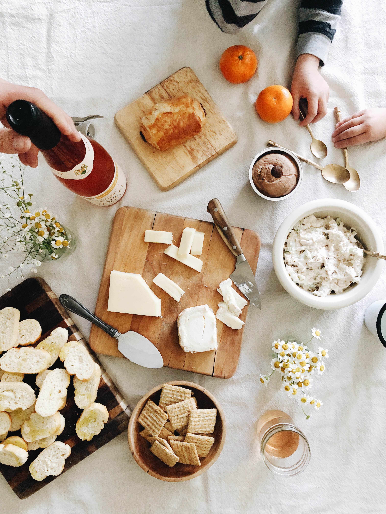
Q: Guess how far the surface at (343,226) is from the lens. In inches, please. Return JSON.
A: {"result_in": 26.6}
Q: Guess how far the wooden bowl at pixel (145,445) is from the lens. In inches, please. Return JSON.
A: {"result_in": 27.1}
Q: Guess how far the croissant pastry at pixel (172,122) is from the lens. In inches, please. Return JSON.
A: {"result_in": 27.4}
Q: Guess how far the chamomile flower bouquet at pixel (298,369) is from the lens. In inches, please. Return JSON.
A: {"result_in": 26.2}
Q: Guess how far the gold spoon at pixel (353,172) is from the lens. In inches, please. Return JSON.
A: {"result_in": 29.5}
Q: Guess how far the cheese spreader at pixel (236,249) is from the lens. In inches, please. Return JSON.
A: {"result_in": 27.4}
